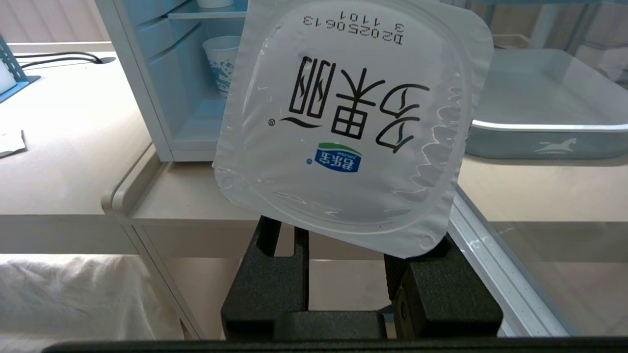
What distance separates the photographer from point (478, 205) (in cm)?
44.1

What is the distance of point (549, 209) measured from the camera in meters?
0.436

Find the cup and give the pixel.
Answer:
[353,117]

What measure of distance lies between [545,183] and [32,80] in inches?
45.64

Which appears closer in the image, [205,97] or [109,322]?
[205,97]

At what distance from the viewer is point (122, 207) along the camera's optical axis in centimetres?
43.4

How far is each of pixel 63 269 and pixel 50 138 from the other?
35.7 cm

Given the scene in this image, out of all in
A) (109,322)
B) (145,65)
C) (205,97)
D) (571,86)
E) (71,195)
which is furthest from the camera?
(109,322)

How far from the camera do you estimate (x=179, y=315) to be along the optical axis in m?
0.647

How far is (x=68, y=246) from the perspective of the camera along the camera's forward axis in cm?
49.9

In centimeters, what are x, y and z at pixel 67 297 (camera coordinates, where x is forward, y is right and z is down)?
(77.9, -61.0, 29.5)

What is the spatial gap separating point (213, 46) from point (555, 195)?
57.6cm

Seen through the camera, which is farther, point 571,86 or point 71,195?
point 571,86

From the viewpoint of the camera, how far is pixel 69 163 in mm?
536

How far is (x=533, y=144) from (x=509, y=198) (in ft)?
0.388

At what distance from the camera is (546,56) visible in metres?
0.742

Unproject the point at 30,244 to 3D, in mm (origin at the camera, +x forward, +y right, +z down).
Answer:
(495, -445, 104)

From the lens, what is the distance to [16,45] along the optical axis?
0.982 m
